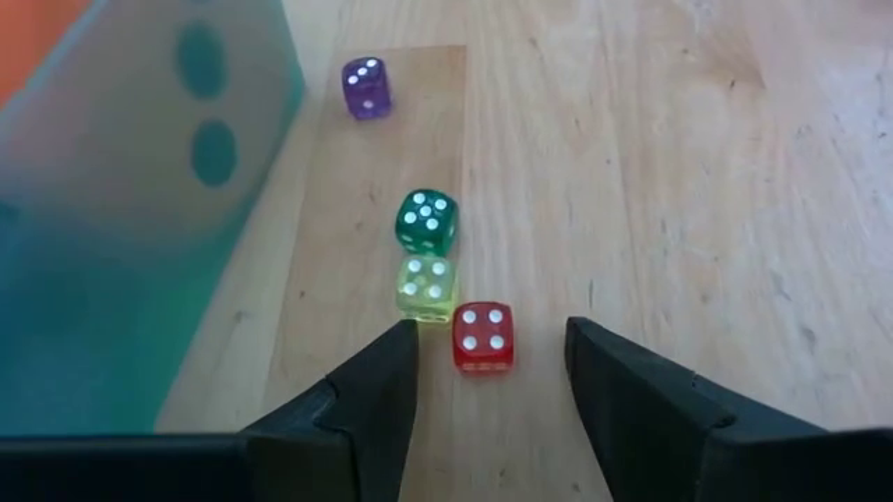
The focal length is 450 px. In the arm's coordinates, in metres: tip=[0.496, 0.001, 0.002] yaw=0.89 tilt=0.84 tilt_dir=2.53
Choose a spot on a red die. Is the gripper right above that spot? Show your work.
Red die: pixel (482, 318)
Spot straight below the gripper: (492, 334)
Offset right in the image ≈ -0.001 m
Offset up in the image ≈ 0.000 m
Image right, in the arm's axes = (cos(yaw), sin(yaw)) = (cos(0.89), sin(0.89)) = (0.629, 0.777)
Image up, in the arm's axes = (-sin(yaw), cos(yaw)) = (-0.777, 0.629)
Move = offset right * image right + offset up * image up = -0.001 * (0.629, 0.777) + 0.000 * (-0.777, 0.629) = (-0.001, -0.001) m
Target = tip + move = (0.496, 0.001) + (-0.001, -0.001) = (0.495, 0.000) m
Distance to move = sqrt((-0.001)^2 + (-0.001)^2) = 0.001 m
Lined up (within 0.02 m)? 0.001 < 0.02, so yes
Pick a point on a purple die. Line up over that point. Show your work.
Purple die: pixel (364, 74)
Spot straight below the gripper: (492, 334)
Offset right in the image ≈ -0.035 m
Offset up in the image ≈ 0.078 m
Image right, in the arm's axes = (cos(yaw), sin(yaw)) = (cos(0.89), sin(0.89)) = (0.629, 0.777)
Image up, in the arm's axes = (-sin(yaw), cos(yaw)) = (-0.777, 0.629)
Move = offset right * image right + offset up * image up = -0.035 * (0.629, 0.777) + 0.078 * (-0.777, 0.629) = (-0.083, 0.022) m
Target = tip + move = (0.496, 0.001) + (-0.083, 0.022) = (0.413, 0.023) m
Distance to move = sqrt((-0.083)^2 + 0.022^2) = 0.086 m
Lined up before the move (within 0.02 m)? 0.086 >= 0.02, so no
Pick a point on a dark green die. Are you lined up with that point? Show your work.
Dark green die: pixel (426, 227)
Spot straight below the gripper: (492, 334)
Offset right in the image ≈ -0.015 m
Offset up in the image ≈ 0.024 m
Image right, in the arm's axes = (cos(yaw), sin(yaw)) = (cos(0.89), sin(0.89)) = (0.629, 0.777)
Image up, in the arm's axes = (-sin(yaw), cos(yaw)) = (-0.777, 0.629)
Move = offset right * image right + offset up * image up = -0.015 * (0.629, 0.777) + 0.024 * (-0.777, 0.629) = (-0.028, 0.003) m
Target = tip + move = (0.496, 0.001) + (-0.028, 0.003) = (0.468, 0.004) m
Distance to move = sqrt((-0.028)^2 + 0.003^2) = 0.028 m
Lined up (within 0.02 m)? 0.028 >= 0.02, so no
